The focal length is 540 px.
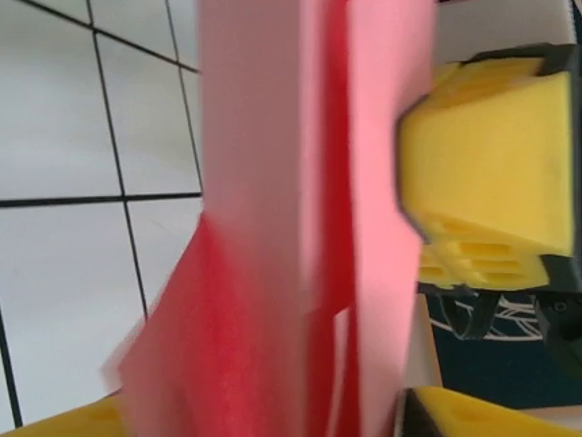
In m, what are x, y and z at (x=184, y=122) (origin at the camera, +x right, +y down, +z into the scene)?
(-0.078, -0.071, 0.394)

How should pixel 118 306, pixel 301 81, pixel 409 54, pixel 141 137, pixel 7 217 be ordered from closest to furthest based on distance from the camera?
pixel 301 81, pixel 409 54, pixel 7 217, pixel 118 306, pixel 141 137

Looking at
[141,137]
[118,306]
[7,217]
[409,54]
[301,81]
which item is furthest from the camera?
[141,137]

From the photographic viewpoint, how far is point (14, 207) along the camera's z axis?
0.229 meters

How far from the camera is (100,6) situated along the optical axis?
1.042ft

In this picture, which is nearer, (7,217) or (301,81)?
(301,81)

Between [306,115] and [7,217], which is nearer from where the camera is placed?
[306,115]

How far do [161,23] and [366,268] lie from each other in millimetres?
359

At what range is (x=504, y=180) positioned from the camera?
0.308ft

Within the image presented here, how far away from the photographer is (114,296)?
28.3 centimetres

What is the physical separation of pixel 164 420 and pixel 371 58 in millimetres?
56

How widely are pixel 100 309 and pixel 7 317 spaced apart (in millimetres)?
58

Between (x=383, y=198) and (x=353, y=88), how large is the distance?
1.9 cm

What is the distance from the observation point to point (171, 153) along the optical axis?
366mm

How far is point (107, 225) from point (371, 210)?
23.6 centimetres

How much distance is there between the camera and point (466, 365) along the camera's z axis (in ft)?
2.350

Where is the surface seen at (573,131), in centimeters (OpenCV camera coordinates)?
(5.3, -1.6, 10.0)

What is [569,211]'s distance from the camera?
0.098m

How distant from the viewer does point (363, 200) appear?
3.03 inches

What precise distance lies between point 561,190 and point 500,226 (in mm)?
14

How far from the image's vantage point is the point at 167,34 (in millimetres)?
393

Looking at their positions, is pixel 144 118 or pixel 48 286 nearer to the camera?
pixel 48 286

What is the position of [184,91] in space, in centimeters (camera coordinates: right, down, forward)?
(-8.0, -9.6, 40.3)
